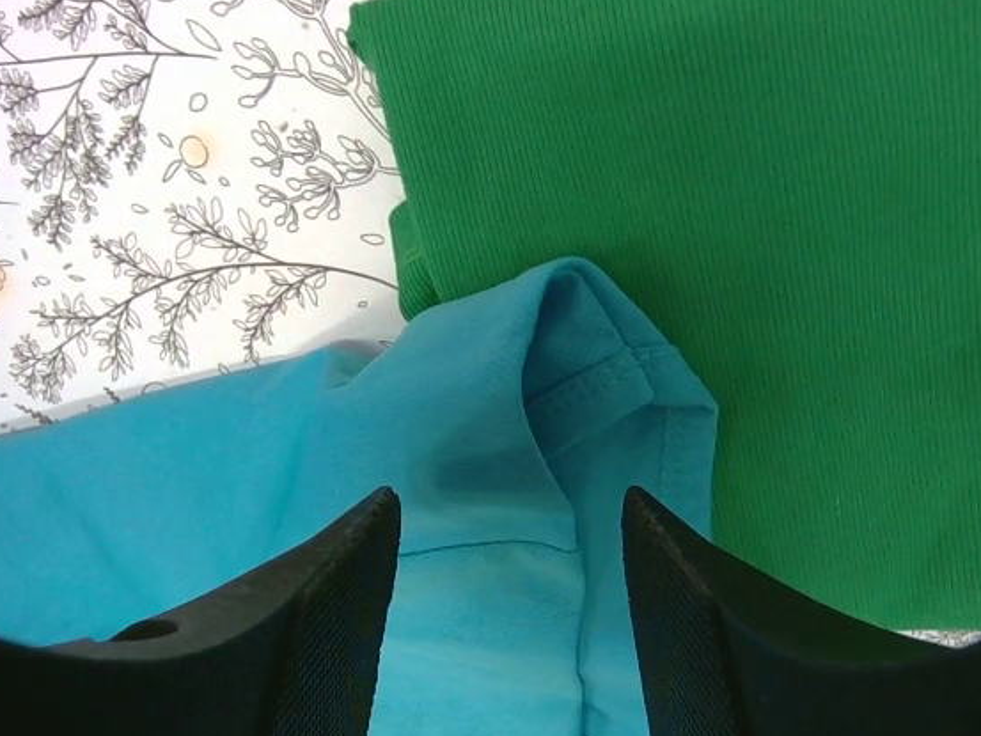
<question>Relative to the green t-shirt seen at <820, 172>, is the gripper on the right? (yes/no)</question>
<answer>no</answer>
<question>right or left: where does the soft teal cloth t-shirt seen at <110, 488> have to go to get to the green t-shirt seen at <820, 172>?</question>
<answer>right</answer>
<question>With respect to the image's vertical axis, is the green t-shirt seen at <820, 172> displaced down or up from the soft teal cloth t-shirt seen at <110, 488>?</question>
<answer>up</answer>
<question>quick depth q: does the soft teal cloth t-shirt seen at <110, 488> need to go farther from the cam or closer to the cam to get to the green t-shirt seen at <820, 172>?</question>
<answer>closer</answer>
